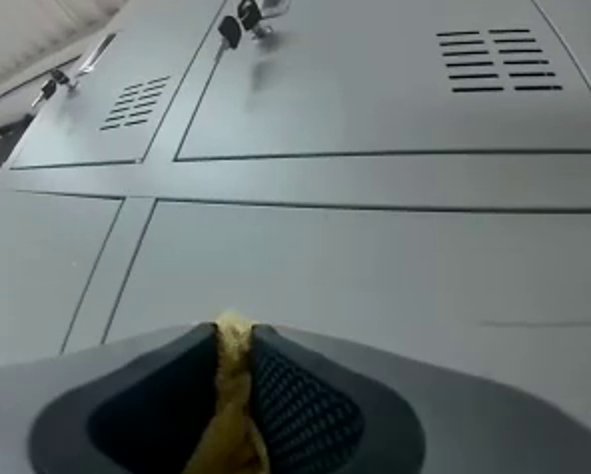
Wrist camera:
Range to the surface at column 376, row 121 in cm? Leave out the unit.
16

Range to the surface at column 128, row 377 in cm? Leave out the unit.
7

Range to the surface at column 288, row 325 in cm? Leave out the unit.
13

Range to the surface at column 318, row 61 in cm? Leave out the unit.
19

